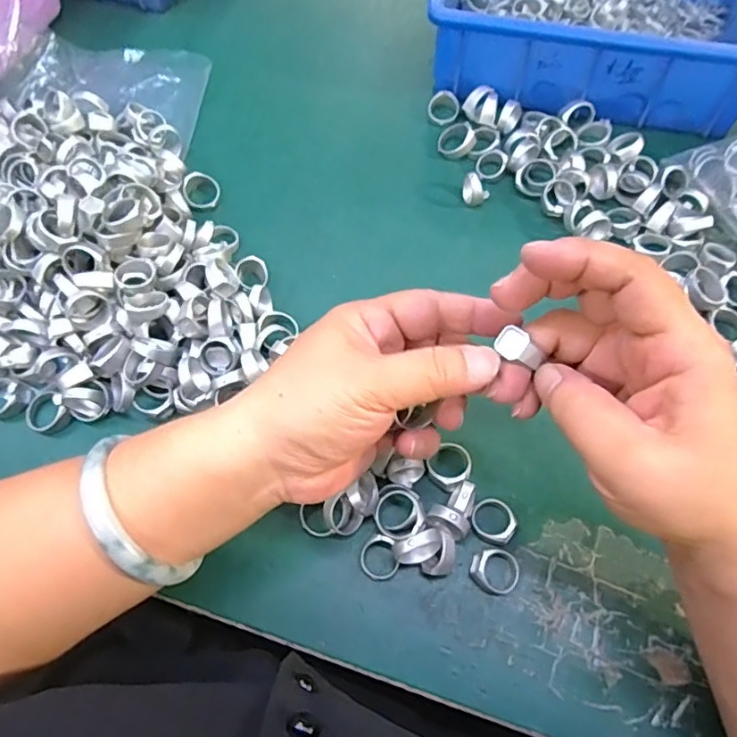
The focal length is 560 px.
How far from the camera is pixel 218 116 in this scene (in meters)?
0.443

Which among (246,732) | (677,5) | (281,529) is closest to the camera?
(246,732)

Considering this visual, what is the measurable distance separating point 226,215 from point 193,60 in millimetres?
151

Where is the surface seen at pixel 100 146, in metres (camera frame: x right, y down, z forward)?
(-0.189, -0.157, 0.399)

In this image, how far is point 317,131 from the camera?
448mm

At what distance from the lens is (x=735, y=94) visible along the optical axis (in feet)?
1.252

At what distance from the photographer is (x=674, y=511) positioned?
0.637ft

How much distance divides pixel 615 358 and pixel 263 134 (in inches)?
13.17

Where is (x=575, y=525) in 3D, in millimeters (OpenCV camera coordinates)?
(112, 85, 306)

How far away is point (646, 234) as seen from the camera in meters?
0.377

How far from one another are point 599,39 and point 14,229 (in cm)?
39.0

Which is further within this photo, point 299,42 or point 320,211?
point 299,42

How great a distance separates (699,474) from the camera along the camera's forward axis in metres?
0.191

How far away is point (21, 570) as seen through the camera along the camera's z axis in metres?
0.216

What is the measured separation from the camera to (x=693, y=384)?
0.191m

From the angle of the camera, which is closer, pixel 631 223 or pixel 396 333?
pixel 396 333

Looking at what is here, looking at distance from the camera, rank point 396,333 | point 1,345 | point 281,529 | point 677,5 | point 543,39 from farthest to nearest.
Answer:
point 677,5
point 543,39
point 1,345
point 281,529
point 396,333

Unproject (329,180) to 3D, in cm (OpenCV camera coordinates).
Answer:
(-2.9, -14.0, 42.2)

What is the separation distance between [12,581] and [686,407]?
0.253 metres

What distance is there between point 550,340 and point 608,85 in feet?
0.891

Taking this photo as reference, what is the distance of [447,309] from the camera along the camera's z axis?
0.246m

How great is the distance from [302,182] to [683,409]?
318mm
